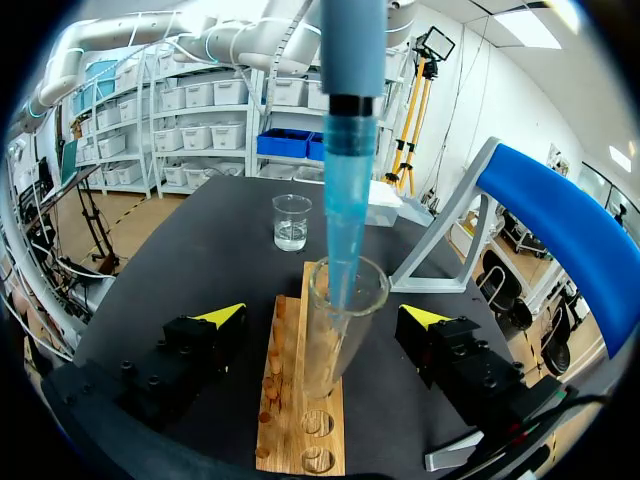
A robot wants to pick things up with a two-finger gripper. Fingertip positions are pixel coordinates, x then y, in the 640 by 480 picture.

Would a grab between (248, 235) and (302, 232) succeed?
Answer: No

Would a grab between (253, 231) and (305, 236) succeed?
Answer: No

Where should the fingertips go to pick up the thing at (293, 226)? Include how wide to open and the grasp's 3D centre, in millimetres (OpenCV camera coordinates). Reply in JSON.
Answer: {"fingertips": [[266, 217], [315, 220]], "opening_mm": 85, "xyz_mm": [-57, -25, 357]}

